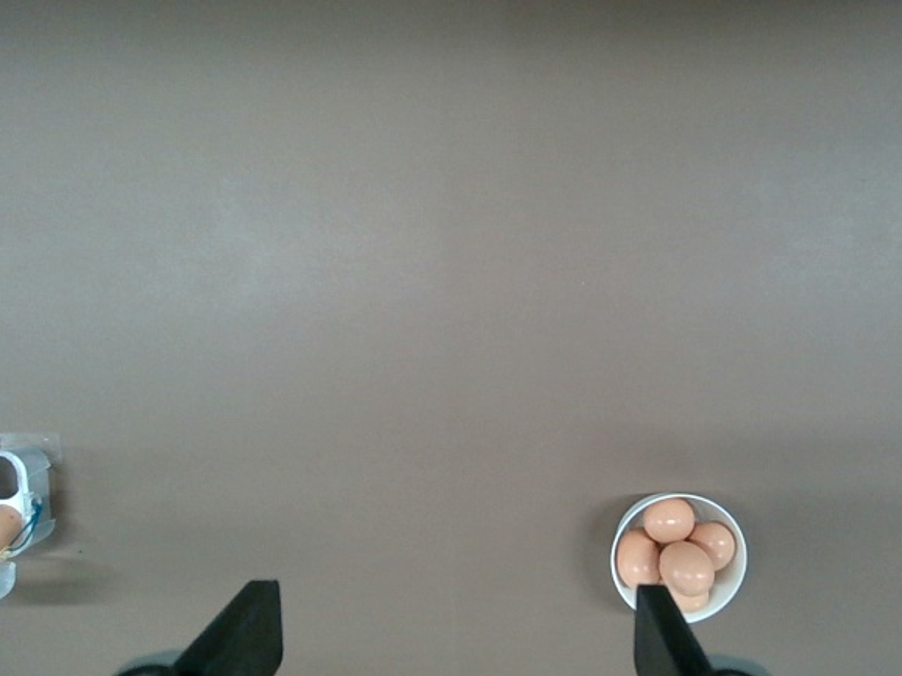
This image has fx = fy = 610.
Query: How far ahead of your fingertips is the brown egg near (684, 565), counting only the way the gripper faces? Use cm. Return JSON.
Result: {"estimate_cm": 32.1}
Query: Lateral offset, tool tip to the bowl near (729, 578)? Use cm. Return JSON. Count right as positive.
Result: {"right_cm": 21.3}
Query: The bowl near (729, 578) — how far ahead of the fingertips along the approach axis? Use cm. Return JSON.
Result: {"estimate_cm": 34.6}
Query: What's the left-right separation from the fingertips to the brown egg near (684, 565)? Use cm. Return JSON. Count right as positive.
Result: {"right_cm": 16.4}
